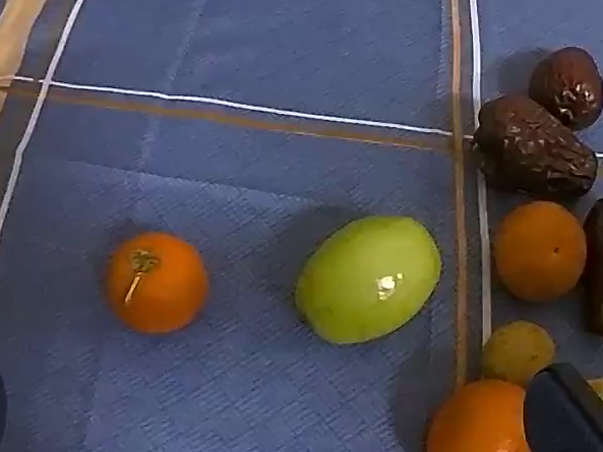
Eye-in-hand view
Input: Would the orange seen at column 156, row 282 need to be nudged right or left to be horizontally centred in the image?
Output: Right.
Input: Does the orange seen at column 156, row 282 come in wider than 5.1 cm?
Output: No.
